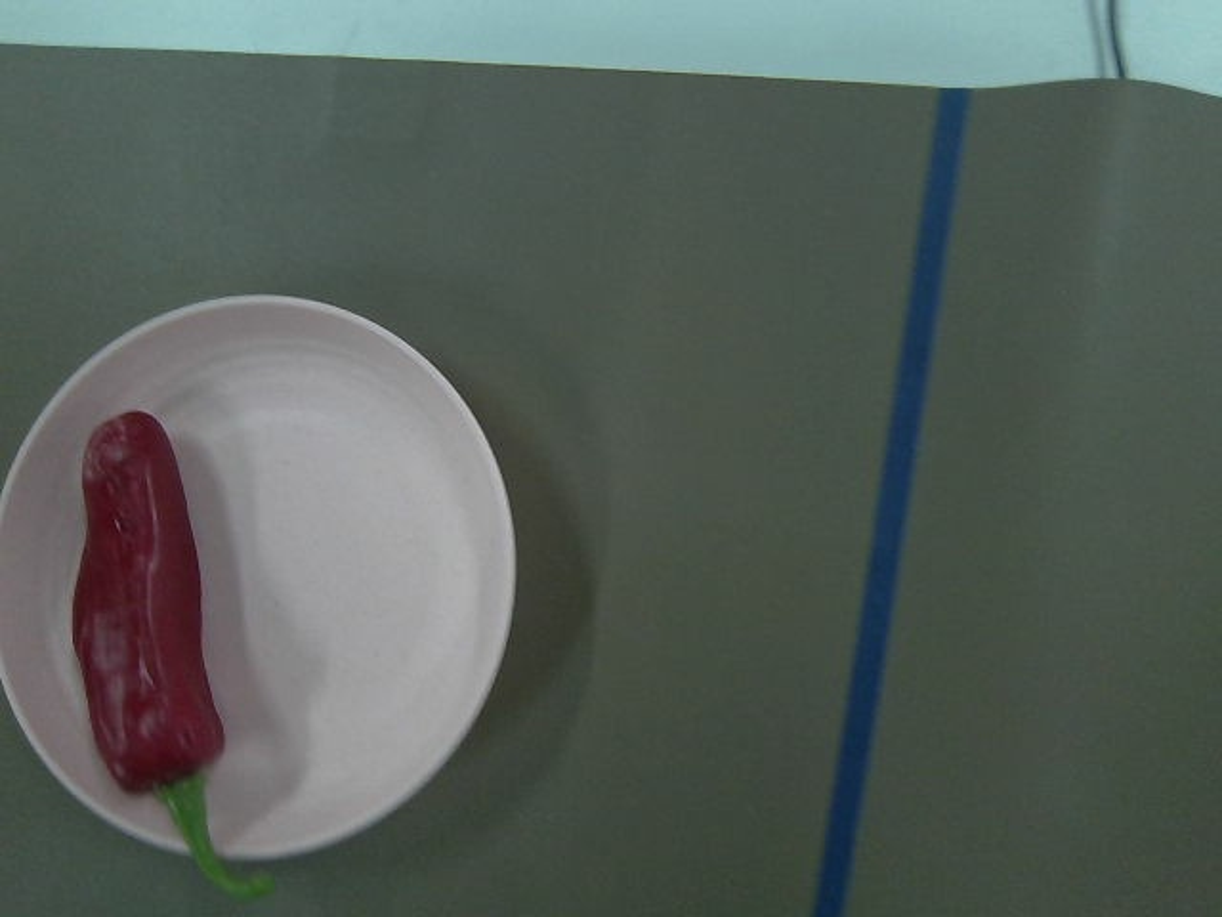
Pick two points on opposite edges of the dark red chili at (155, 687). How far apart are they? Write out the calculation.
True size ≈ 15.7 cm
Edge pixels: (98, 427), (191, 850)
Size in pixels = sqrt((191 - 98)^2 + (850 - 427)^2) = 433 px
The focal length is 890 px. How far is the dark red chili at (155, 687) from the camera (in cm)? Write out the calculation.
Distance = focal length * true size / size in pixels = 890 * 15.7 / 433 = 32.3 cm
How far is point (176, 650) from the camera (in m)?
0.321
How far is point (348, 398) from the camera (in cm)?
33.4
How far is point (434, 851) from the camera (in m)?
0.323
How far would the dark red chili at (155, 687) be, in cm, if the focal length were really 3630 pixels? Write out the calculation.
Distance = focal length * true size / size in pixels = 3630 * 15.7 / 433 = 131.6 cm
